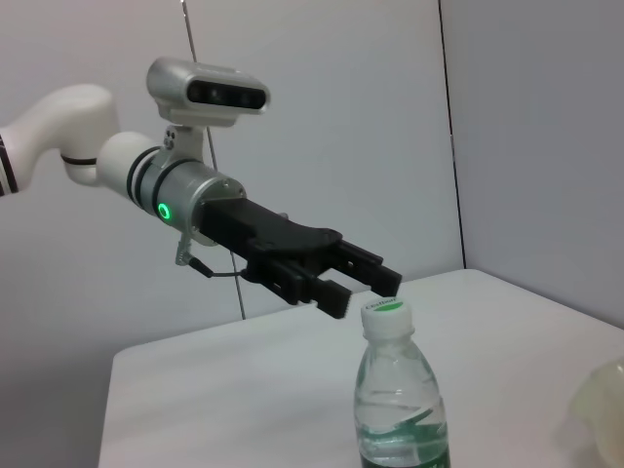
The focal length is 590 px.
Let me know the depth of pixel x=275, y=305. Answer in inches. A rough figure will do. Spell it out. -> thirty-eight inches
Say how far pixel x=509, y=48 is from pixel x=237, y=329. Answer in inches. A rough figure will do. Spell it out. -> twenty-two inches
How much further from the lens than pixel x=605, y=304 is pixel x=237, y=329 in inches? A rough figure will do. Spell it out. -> six inches
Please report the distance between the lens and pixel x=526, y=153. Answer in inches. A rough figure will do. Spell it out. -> thirty-three inches
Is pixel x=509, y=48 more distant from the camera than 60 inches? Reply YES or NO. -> NO
